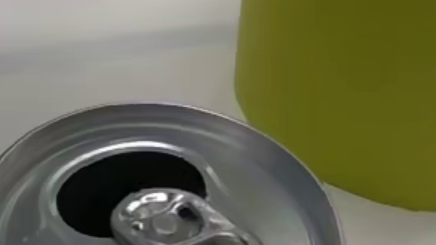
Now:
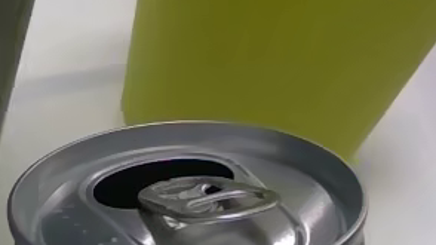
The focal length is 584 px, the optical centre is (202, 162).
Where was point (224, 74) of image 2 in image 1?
[349, 9]
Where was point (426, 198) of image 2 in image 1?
out of view
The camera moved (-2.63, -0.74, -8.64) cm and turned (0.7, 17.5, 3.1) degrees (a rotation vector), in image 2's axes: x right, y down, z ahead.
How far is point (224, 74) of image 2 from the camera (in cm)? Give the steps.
Same point in image 1: (349, 9)
Lens distortion: small
Corrected for the turn = (349, 9) rotated by (-0.7, -17.5, -3.1) degrees = (160, 18)
Shift in x = 160 - 224 = -64 px
Pixels from centre = 160 - 202 = -42 px
Depth = (focal length · move right - pixels from centre · move ahead) / shift = (584 · (-2.63) - (-42) · (-8.64)) / (-64) = (-1535.92 - 362.88) / (-64) = -1898.8 / (-64) = 29.7 cm
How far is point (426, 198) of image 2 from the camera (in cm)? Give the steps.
Same point in image 1: out of view, so can't triangulate
Depth ≈ 41.5 cm
